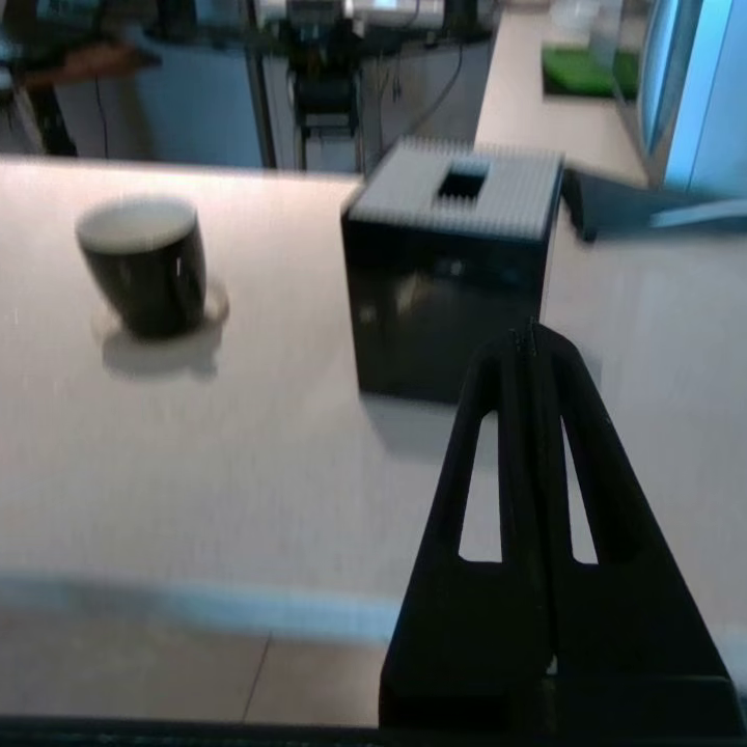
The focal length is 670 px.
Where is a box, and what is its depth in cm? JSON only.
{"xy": [447, 280], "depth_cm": 42.6}
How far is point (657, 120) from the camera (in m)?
0.786
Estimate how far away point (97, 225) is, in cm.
51.7
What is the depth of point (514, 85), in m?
1.121
